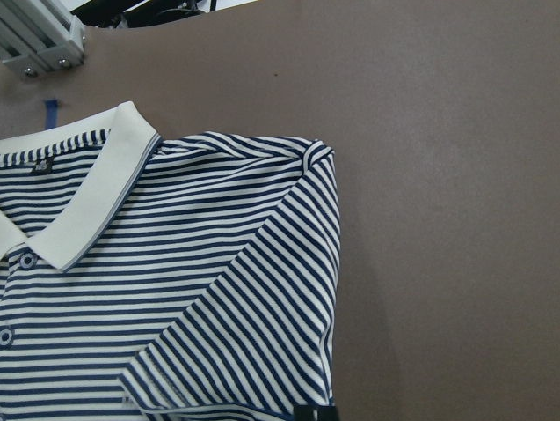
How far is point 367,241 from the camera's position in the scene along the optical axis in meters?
0.23

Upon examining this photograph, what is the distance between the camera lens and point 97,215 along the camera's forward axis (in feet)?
0.86

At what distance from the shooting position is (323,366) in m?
0.19

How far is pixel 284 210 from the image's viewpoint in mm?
232

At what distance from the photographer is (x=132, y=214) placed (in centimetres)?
26.5

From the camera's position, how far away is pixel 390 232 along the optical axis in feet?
0.74

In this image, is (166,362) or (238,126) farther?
(238,126)

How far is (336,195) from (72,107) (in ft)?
0.74

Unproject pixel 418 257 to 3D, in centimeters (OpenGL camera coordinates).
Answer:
(7.4, -2.5, -21.8)

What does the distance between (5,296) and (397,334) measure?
242mm

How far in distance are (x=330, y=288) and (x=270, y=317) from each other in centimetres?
3.4

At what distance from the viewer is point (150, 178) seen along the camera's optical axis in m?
0.27

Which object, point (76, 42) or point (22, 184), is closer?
point (22, 184)

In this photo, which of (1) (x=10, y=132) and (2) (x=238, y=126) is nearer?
(2) (x=238, y=126)

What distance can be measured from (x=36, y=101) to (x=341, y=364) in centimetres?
31.2

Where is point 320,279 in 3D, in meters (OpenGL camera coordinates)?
(0.021, -0.035, -0.208)

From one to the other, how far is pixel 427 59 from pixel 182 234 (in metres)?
0.19

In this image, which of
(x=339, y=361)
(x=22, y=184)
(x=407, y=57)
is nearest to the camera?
(x=339, y=361)

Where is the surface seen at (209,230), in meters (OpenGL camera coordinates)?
(-0.043, -0.012, -0.248)

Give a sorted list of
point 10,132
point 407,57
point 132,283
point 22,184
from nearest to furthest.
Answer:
point 132,283 → point 407,57 → point 22,184 → point 10,132

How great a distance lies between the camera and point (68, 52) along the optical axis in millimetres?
332

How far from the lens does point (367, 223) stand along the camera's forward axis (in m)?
0.23

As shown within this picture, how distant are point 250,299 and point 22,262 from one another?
161mm
